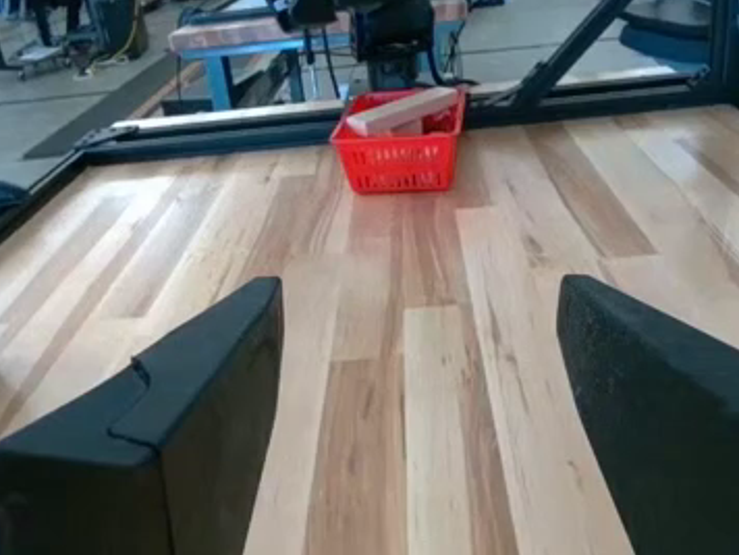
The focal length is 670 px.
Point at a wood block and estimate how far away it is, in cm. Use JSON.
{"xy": [372, 123], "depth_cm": 65.2}
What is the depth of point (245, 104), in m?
2.227
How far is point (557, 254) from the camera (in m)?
0.482
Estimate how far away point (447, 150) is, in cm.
59.4
